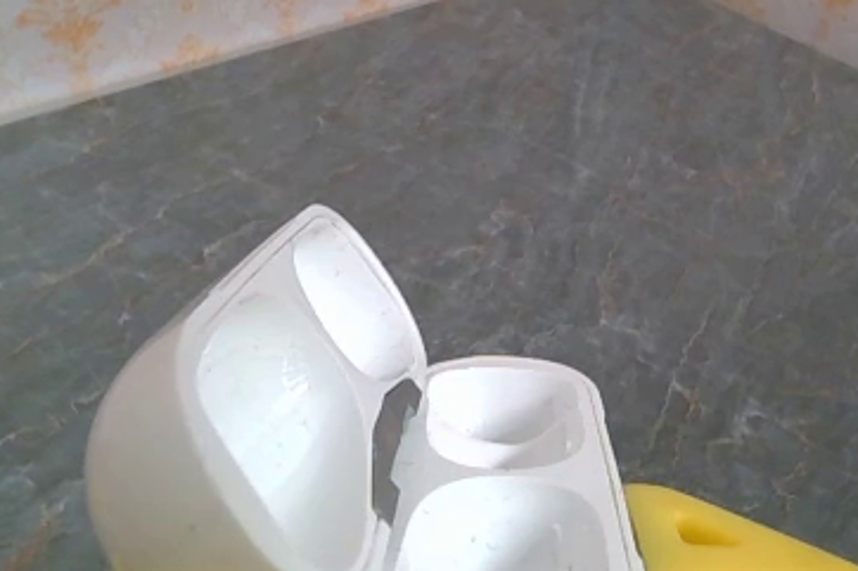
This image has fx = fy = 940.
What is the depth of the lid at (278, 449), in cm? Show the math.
Real span ≈ 2.2 cm
Endpoints: (172, 325), (380, 568)
Span in pixels = √((380 - 172)² + (568 - 325)²) = 320 px
Distance from the camera = focal length · real span / span in pixels = 940 · 2.2 / 320 = 6.5 cm
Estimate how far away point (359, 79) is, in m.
0.572
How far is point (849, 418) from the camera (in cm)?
38.8
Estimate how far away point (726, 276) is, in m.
0.456
